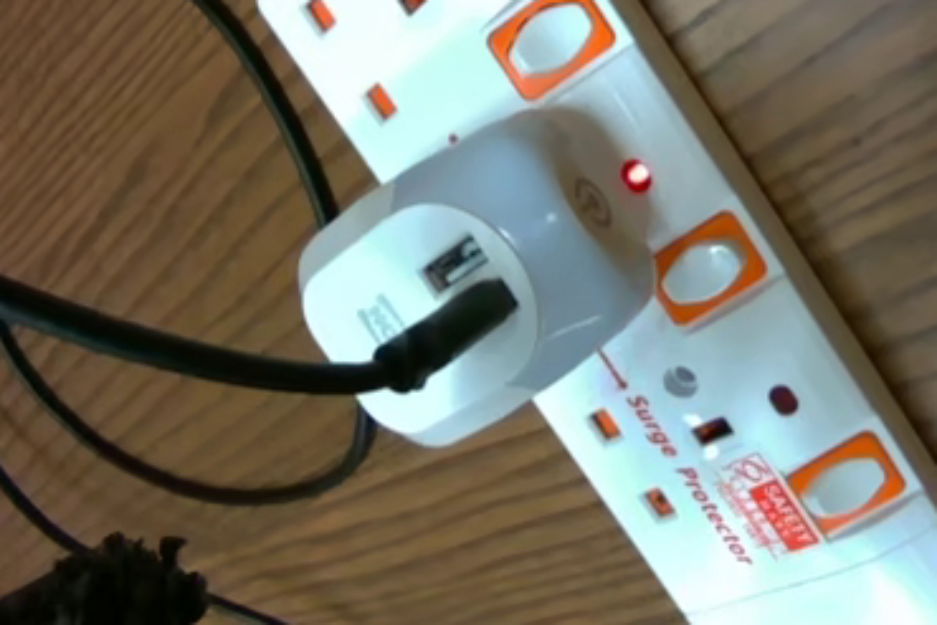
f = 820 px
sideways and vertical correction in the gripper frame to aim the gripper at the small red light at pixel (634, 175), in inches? right: 0.4 inches / up: 1.0 inches
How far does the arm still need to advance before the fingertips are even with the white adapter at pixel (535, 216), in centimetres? 5.7 centimetres
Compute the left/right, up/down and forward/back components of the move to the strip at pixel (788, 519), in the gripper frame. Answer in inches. right: 1.8 inches / down: 1.9 inches / forward: 2.7 inches
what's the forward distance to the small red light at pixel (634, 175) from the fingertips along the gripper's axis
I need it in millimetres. 84 millimetres
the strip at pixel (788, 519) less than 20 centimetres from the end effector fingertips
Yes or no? yes
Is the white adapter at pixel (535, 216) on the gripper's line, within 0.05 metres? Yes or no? yes
